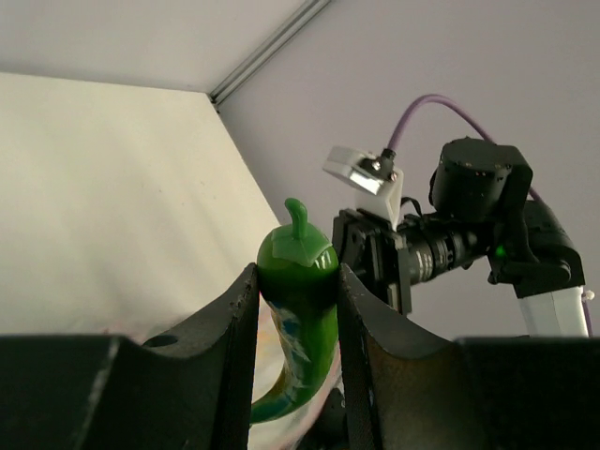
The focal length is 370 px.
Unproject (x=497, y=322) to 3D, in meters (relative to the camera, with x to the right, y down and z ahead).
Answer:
(0.427, 0.215, 0.783)

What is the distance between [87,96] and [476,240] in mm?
643

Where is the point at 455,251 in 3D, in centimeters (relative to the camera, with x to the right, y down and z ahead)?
(13.7, 2.5, 32.1)

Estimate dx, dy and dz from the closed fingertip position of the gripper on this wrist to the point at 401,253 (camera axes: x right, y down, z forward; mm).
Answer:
(83, 7, 143)

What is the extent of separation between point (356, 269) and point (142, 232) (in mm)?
410

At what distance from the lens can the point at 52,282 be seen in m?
0.448

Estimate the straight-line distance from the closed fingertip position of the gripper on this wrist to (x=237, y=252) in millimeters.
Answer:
610

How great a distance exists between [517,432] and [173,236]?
64.6 cm

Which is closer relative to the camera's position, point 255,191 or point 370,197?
point 370,197

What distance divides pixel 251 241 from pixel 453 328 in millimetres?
497

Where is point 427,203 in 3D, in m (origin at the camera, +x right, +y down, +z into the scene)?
(0.279, -0.042, 0.796)

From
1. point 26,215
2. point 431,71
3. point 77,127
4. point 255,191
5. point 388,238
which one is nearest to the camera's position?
point 388,238

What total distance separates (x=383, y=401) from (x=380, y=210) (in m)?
0.245

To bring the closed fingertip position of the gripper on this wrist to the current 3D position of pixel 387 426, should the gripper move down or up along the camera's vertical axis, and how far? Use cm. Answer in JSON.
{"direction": "down", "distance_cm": 2.0}

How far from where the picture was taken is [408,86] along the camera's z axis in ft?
2.501

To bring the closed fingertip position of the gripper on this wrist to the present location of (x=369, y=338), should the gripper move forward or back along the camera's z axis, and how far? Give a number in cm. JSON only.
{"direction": "back", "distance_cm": 7.2}

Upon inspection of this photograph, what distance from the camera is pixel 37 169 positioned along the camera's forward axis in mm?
499

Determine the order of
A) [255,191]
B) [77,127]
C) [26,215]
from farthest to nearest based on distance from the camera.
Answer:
[255,191] → [77,127] → [26,215]

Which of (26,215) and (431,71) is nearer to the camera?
(26,215)

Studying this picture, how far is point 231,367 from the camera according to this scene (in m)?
0.083

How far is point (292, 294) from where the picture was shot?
0.134 meters

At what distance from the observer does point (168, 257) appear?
1.982 ft

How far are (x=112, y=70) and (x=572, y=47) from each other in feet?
2.684

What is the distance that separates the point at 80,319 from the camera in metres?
0.455

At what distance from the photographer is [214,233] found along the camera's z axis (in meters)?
0.716

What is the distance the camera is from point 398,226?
317mm

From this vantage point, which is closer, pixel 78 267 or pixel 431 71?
pixel 78 267
